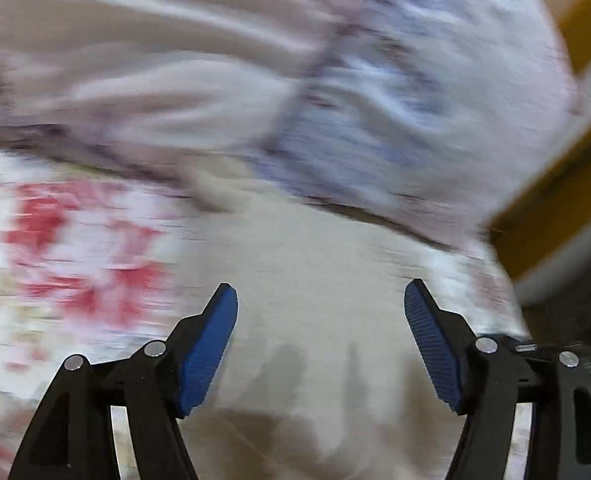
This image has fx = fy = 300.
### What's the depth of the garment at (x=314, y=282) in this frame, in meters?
0.274 m from the camera.

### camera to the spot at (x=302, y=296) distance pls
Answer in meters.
Estimated at 0.258 m.

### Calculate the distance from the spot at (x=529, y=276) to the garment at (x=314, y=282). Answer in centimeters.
About 177.6 cm, straight-line.

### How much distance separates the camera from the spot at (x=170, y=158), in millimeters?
Looks like 217 mm.

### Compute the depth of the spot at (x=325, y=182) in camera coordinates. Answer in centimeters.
Looks like 31.9 cm.

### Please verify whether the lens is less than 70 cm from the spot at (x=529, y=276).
No.

